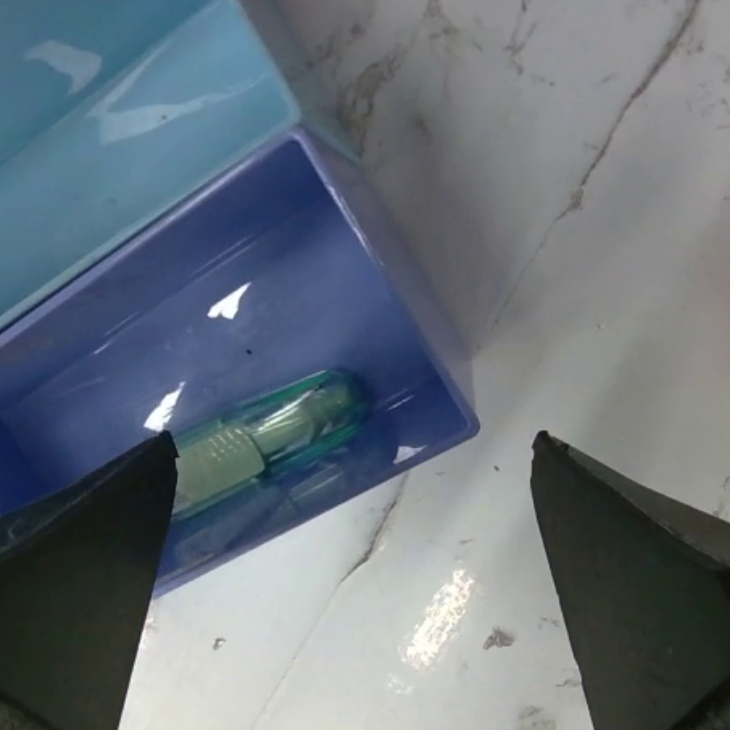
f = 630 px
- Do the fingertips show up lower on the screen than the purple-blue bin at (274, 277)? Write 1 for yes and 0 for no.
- 1
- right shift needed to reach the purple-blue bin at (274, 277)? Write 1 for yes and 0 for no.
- 0
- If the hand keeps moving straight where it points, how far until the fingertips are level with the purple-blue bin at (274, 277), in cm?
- 7.6cm
